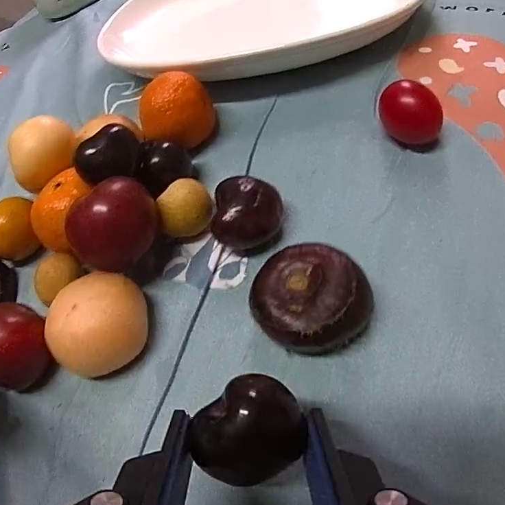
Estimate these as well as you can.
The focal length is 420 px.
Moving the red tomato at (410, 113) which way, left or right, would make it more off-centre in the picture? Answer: Right.
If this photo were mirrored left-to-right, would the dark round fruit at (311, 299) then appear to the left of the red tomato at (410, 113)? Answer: No.
